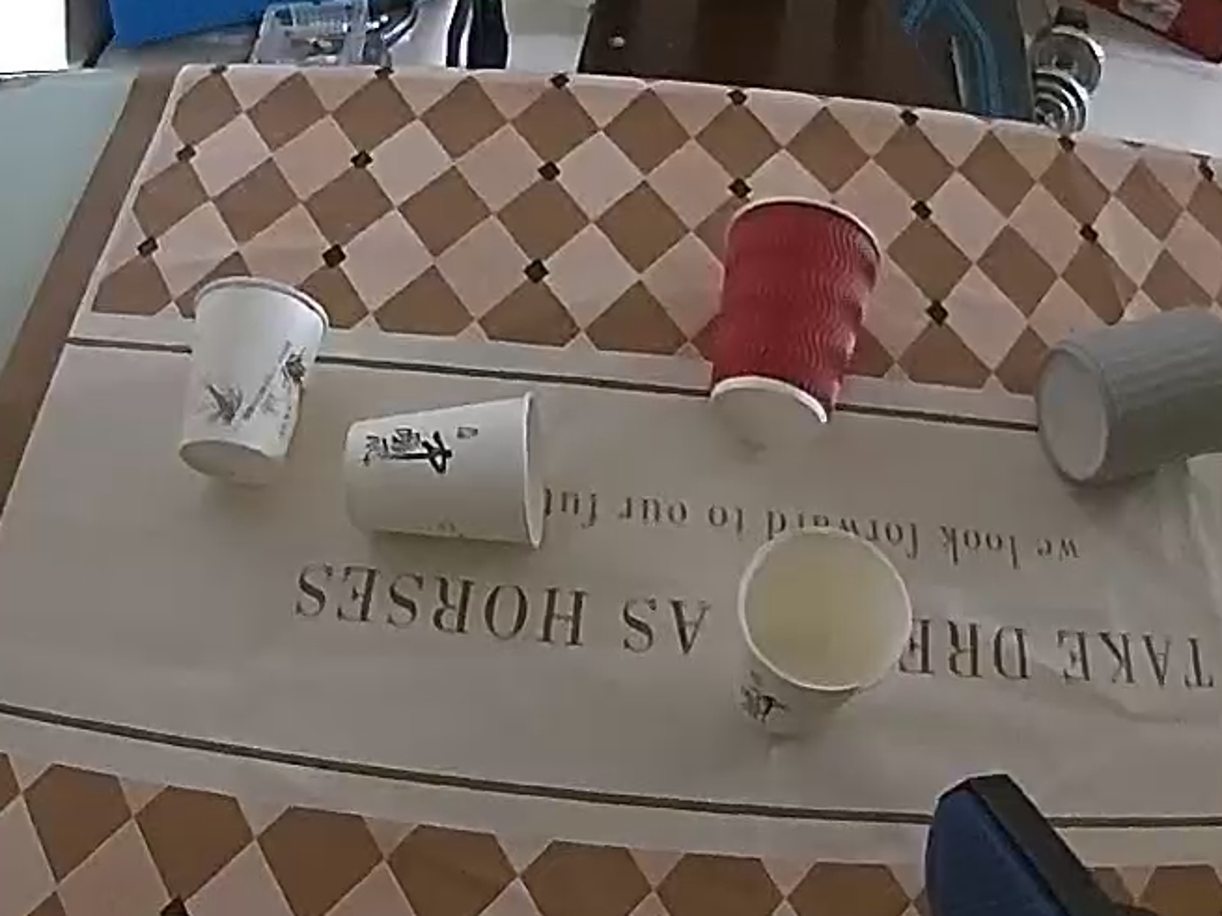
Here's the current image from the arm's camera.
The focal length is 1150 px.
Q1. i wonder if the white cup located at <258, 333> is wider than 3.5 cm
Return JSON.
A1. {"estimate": true}

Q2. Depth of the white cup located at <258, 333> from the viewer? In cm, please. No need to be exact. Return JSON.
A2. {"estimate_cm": 58}

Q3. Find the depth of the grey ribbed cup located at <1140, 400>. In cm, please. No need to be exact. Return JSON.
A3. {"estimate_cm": 51}

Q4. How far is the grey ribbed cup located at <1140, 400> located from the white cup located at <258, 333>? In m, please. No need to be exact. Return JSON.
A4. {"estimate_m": 0.46}

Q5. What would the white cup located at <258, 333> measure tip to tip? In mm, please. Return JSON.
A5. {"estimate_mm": 103}

